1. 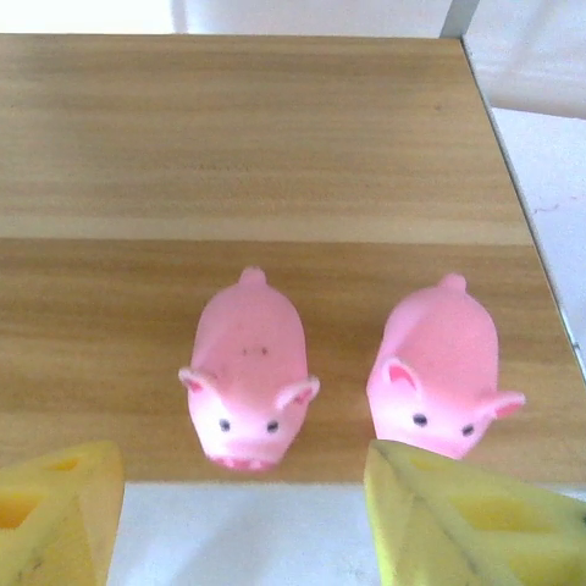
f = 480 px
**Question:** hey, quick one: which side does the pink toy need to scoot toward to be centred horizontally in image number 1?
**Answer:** left

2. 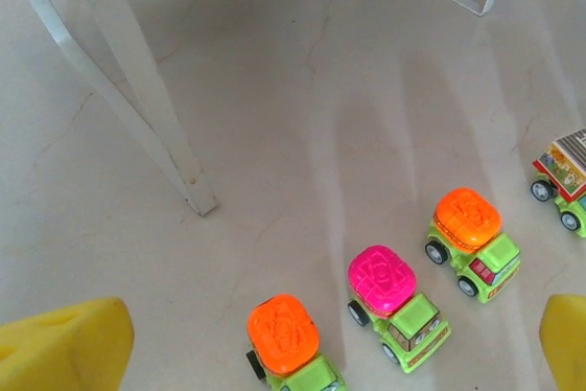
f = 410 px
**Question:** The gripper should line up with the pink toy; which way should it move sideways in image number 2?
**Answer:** right

